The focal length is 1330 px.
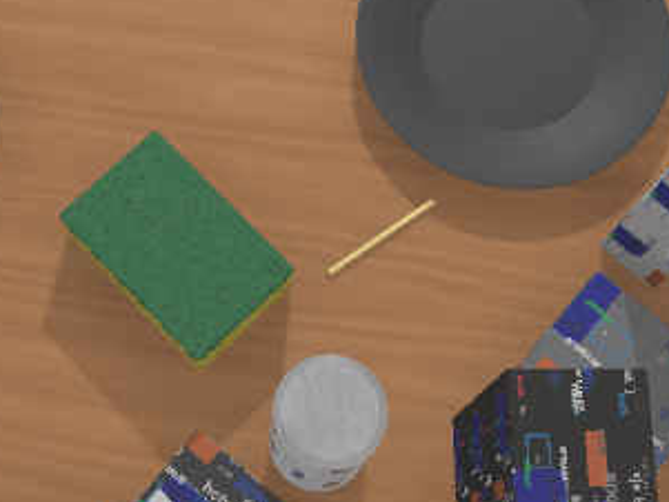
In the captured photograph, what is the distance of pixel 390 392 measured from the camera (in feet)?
2.455

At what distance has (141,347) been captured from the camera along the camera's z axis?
74.6cm

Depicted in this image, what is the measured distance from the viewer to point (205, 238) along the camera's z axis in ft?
2.380

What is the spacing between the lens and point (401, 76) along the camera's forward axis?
785 millimetres

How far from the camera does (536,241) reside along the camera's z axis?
2.544 ft

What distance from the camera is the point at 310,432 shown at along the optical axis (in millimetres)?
606
